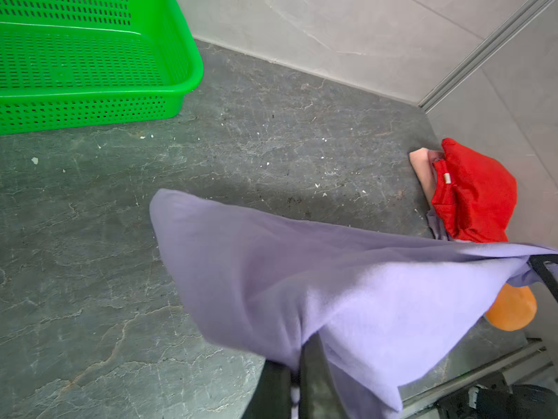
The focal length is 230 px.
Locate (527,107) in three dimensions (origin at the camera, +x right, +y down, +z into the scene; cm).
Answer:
(67.1, -25.7, 56.8)

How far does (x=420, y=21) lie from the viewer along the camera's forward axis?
0.56m

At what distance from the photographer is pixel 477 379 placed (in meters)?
0.44

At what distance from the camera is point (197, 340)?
323 millimetres

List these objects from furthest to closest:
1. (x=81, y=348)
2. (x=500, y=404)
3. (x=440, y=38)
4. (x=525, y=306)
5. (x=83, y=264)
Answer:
(x=440, y=38) → (x=525, y=306) → (x=500, y=404) → (x=83, y=264) → (x=81, y=348)

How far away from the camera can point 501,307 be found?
1.477 ft

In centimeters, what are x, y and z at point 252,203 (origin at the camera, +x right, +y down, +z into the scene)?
(-4.5, -1.1, 42.3)

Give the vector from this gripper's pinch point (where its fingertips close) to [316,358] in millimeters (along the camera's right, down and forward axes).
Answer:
(5, -6, -25)

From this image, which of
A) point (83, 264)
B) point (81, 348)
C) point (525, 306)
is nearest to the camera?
point (81, 348)

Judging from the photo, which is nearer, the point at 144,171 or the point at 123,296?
the point at 123,296

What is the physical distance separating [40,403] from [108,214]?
0.20 m

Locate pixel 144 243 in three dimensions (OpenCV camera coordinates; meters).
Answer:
(-0.186, 0.044, 0.345)

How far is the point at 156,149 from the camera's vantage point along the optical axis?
40.3 centimetres

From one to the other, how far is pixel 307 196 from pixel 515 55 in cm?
71.8

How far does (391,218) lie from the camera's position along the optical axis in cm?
52.9

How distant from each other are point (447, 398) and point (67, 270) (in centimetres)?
60.9

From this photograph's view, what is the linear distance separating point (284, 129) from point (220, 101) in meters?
0.14

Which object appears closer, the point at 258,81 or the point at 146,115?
the point at 146,115

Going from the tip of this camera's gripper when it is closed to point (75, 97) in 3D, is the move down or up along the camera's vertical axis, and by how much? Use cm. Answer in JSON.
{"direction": "up", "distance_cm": 17.2}

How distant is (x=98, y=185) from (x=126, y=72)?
0.21 meters

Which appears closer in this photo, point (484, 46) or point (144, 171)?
point (144, 171)

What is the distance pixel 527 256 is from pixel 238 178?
16.08 inches

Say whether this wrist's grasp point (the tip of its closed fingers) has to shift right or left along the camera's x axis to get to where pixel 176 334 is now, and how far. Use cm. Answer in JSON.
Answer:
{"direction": "left", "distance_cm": 13.7}

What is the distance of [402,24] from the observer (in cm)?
56.6

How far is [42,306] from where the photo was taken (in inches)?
11.39

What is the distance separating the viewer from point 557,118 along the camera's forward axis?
1.700 ft

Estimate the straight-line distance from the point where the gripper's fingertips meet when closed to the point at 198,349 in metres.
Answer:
0.28
